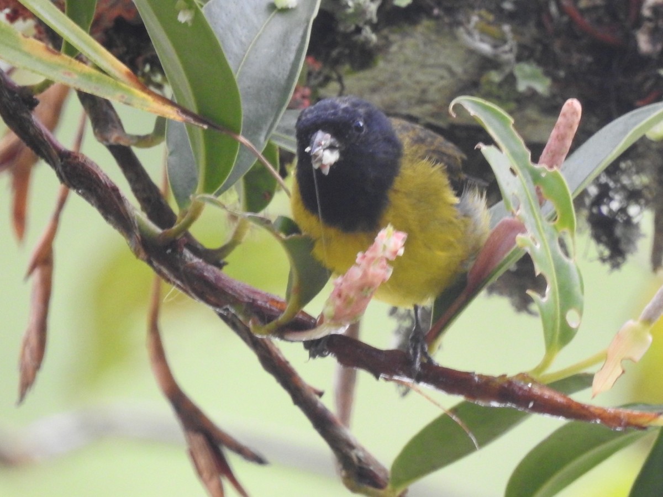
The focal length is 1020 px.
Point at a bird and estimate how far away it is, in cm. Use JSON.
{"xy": [384, 193], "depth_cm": 30.5}
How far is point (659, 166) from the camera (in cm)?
39.0
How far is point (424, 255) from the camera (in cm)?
29.5
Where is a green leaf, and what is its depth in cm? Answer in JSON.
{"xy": [537, 226], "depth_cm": 24.5}
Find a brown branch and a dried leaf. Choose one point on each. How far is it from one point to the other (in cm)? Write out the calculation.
Brown branch: at (314, 410), depth ≈ 28.6 cm
Dried leaf: at (36, 325), depth ≈ 31.2 cm
Difference across the image ≈ 8.8 cm
Depth difference = 31.2 - 28.6 = 2.6 cm
Straight-line distance = sqrt(difference across the image^2 + depth difference^2) = sqrt(8.8^2 + 2.6^2) = 9.2 cm
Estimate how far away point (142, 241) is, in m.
0.257
